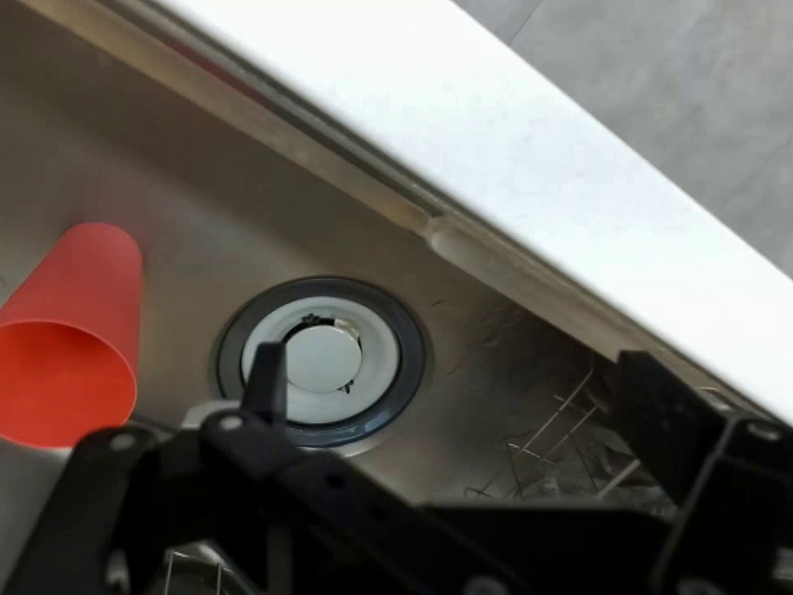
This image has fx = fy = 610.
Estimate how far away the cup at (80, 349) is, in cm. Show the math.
Actual span: about 8.8 cm
Endpoints: (13, 293), (135, 396)
Span in the image = sqrt((135 - 13)^2 + (396 - 293)^2) = 160 px
Depth = focal length * actual span / span in the image = 610 * 8.8 / 160 = 33.5 cm
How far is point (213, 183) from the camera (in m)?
0.43
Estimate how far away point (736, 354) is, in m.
0.30
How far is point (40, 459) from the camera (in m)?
0.51
